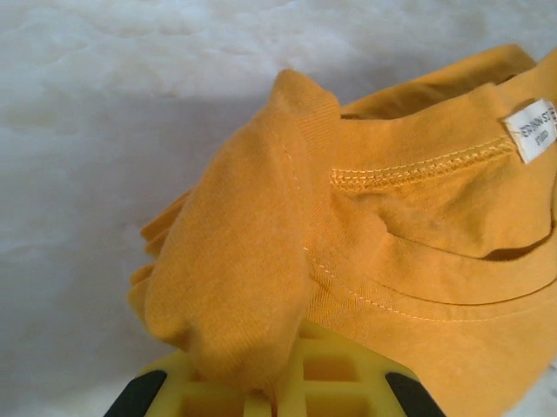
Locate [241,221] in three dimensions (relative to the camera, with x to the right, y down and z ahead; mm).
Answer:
(-6, 2, 65)

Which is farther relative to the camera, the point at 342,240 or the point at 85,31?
the point at 85,31

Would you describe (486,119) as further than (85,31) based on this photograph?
No

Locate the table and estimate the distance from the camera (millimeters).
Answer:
(87, 70), 178 millimeters

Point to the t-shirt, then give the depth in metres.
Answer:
[392, 242], 0.112 metres

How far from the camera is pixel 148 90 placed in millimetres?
188

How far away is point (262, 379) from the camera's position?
0.199 ft

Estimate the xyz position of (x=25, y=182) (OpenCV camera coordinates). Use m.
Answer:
(-0.111, -0.013, 0.152)

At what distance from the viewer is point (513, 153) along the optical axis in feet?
0.376

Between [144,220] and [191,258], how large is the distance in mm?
115

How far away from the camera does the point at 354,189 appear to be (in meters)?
0.110

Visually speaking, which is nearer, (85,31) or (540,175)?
(540,175)

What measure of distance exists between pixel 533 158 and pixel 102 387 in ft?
0.611

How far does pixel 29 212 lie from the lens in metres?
0.149

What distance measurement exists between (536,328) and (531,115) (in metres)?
0.085

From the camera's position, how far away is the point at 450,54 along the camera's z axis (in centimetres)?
31.6

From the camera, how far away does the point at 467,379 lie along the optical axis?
0.449 feet

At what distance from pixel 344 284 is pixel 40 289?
0.411 ft

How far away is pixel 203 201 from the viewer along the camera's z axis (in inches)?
2.64
